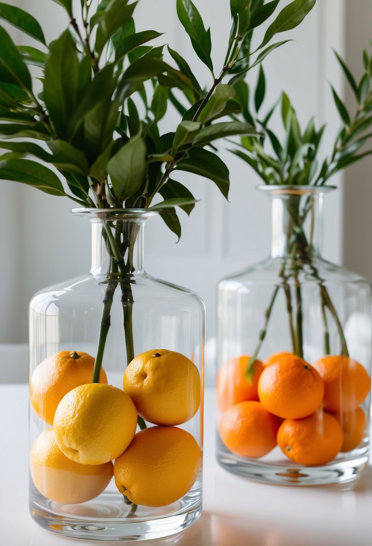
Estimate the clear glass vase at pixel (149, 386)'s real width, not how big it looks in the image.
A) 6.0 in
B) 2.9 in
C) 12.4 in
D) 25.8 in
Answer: A
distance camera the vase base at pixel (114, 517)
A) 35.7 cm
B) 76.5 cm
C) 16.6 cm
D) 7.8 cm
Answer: B
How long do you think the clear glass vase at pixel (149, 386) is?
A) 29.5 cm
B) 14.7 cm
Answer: A
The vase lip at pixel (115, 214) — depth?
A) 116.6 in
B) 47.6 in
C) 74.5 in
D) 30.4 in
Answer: D
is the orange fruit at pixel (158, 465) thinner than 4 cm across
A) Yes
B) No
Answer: B
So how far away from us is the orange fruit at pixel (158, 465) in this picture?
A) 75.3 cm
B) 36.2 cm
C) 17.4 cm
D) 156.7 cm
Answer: A
